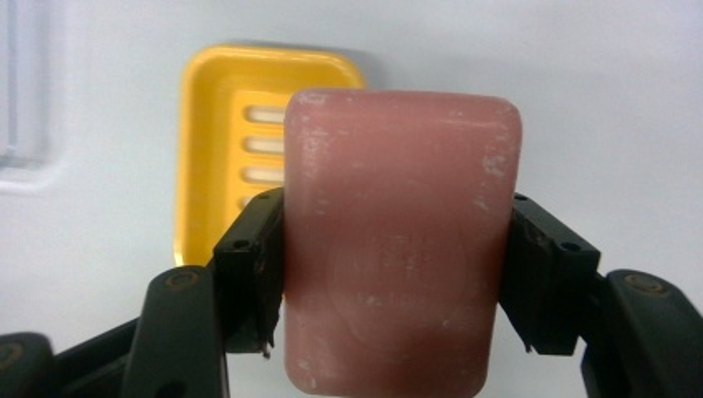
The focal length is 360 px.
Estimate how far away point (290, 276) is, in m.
0.085
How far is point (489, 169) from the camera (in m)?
0.078
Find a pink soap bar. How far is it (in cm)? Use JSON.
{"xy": [402, 158], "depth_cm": 7.7}
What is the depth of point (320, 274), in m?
0.082
